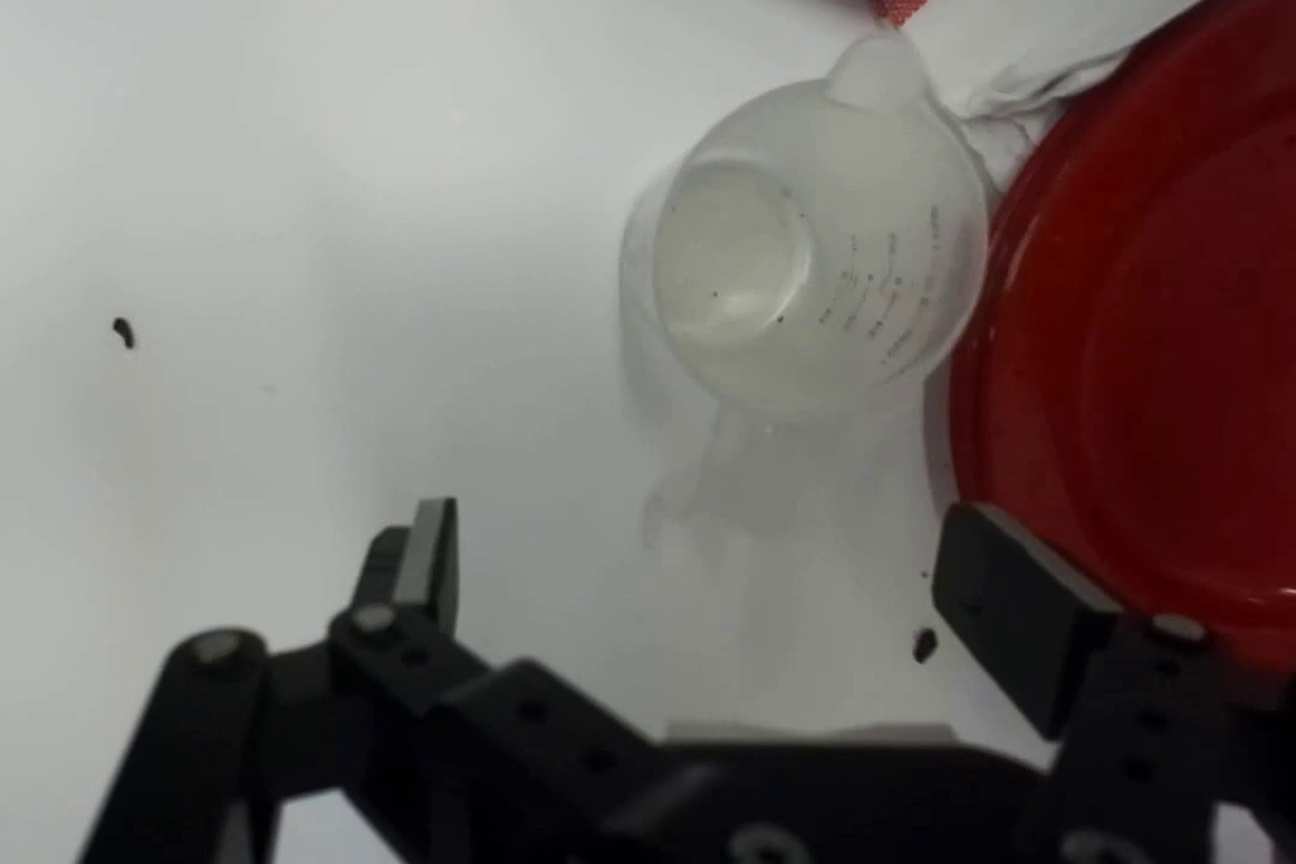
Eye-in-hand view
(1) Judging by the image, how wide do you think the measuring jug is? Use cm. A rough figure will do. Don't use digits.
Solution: eleven centimetres
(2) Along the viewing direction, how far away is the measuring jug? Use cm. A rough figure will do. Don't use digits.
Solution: twenty-nine centimetres
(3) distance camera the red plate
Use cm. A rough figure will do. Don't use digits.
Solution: twenty-nine centimetres
